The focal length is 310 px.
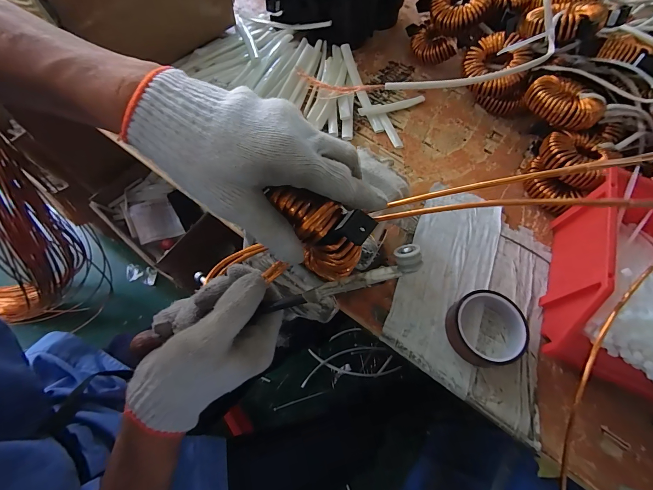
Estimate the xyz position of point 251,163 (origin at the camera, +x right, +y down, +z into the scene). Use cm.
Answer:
(-4.6, -5.1, 19.4)

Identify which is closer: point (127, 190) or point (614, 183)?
point (614, 183)

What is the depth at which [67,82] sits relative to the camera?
0.617 ft

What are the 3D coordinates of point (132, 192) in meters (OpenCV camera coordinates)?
(-0.647, -0.174, 1.045)

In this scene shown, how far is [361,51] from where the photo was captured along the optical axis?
0.68m

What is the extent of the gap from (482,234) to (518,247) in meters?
0.06

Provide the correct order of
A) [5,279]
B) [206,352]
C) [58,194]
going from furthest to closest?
[5,279]
[58,194]
[206,352]

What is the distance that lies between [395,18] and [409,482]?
4.031ft

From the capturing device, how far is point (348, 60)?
627 mm

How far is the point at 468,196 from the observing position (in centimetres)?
51.5

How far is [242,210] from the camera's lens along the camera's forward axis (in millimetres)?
211

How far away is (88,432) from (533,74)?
870 mm

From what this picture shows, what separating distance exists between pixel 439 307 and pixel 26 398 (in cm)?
47.2

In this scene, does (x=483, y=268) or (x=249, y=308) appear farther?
(x=483, y=268)

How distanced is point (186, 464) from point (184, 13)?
2.423 ft

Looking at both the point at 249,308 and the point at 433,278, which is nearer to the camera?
the point at 249,308

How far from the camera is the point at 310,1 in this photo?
0.62m

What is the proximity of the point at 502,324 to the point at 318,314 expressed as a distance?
280 mm

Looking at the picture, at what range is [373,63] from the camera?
2.158 feet

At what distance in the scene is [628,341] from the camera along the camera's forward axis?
33.9 cm

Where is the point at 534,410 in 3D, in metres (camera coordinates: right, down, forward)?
(0.253, 0.201, 0.376)

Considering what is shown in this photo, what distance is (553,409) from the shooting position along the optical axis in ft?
1.23

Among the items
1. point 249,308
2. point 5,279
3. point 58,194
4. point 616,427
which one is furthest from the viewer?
point 5,279
